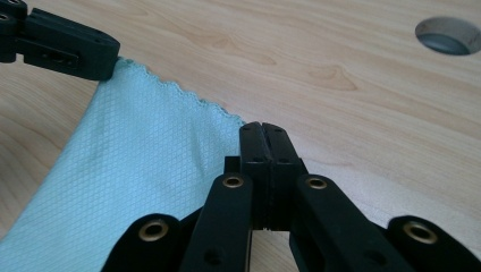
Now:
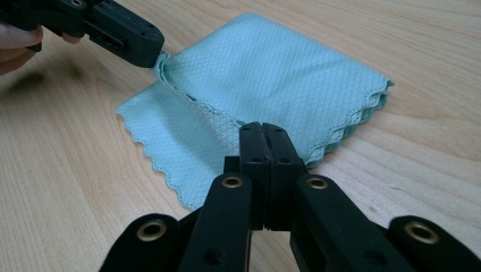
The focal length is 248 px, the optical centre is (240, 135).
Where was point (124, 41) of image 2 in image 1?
moved
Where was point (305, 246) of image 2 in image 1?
on the gripper
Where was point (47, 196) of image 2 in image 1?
out of view
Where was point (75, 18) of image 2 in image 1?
moved
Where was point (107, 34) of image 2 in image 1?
moved
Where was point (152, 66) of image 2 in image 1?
moved
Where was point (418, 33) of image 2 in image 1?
hidden
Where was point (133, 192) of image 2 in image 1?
out of view
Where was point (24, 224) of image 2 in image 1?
out of view
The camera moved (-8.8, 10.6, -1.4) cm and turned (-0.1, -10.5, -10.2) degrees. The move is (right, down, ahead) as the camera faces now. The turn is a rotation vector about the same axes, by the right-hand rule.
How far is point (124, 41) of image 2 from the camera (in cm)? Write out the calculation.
Match in image 1: it moved, so can't triangulate
Estimated depth ~ 14.7 cm
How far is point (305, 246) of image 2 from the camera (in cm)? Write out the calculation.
Match in image 1: it moves with the camera, so can't triangulate
Estimated depth ~ 6.8 cm
